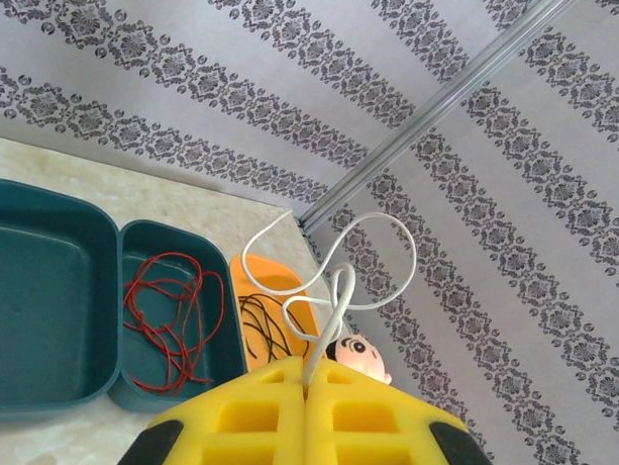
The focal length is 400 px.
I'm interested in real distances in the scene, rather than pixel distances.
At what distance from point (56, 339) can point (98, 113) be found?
320 mm

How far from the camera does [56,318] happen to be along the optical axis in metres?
0.43

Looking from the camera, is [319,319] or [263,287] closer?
[263,287]

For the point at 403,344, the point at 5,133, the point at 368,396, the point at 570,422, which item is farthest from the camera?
the point at 403,344

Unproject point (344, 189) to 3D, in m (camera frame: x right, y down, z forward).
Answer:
(0.085, -0.104, 0.969)

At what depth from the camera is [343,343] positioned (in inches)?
26.36

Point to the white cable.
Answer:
(337, 291)

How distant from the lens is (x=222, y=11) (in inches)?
20.39

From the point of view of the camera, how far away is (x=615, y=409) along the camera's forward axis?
2.047 feet

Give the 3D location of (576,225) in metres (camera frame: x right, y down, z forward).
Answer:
(0.458, -0.011, 0.685)

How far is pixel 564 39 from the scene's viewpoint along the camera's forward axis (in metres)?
0.73

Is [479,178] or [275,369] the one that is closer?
[275,369]

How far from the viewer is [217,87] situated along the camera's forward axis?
611 millimetres

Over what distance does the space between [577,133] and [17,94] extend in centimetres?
86.5

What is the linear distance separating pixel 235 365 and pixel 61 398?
0.19 meters

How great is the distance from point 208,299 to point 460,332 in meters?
0.50

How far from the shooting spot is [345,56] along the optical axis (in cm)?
66.6

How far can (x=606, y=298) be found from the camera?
0.65 metres
